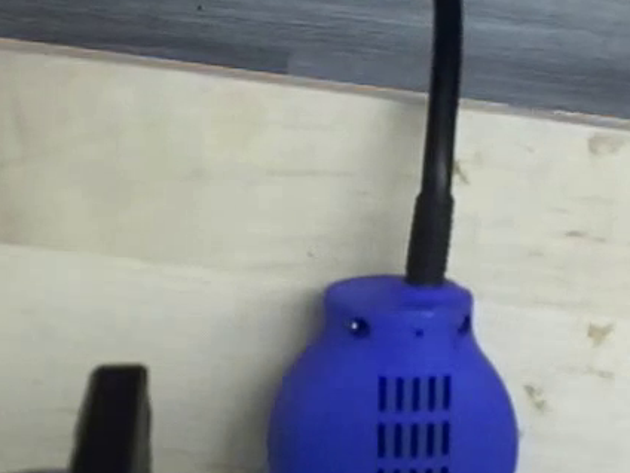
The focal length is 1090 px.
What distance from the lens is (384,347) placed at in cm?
22.6

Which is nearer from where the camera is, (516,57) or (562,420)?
(562,420)

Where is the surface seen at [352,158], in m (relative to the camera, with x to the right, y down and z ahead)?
(0.008, -0.018, 0.253)

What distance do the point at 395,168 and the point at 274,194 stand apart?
0.029 metres

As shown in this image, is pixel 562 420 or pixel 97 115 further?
pixel 562 420

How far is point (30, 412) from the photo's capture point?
0.257 m

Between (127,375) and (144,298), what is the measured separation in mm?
109

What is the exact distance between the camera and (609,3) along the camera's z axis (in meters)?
1.206

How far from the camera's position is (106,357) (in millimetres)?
256

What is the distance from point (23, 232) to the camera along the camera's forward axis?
9.79 inches

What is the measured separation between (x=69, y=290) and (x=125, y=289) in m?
0.013

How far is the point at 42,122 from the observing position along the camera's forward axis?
24.5cm

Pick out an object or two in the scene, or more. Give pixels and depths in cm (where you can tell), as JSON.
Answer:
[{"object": "cord", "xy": [449, 55]}, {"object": "blue handle", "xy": [397, 458], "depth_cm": 22.8}]

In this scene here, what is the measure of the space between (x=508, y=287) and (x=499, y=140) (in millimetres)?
35

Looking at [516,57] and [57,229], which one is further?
[516,57]

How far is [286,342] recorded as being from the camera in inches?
10.23

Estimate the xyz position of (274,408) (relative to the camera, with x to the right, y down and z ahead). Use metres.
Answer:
(-0.009, 0.039, 0.242)

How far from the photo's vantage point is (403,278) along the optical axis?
244 mm
